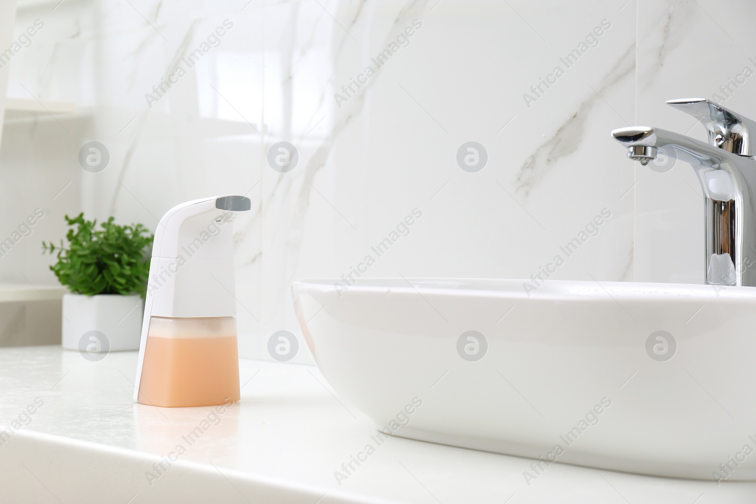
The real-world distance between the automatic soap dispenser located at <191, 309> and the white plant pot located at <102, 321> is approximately 0.34 m.
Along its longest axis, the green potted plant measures 0.15 m.
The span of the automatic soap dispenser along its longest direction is 0.19 m.
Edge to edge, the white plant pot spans 0.09 m.
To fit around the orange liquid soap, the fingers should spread 0.09 m.
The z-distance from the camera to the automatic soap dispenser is 0.98 m.
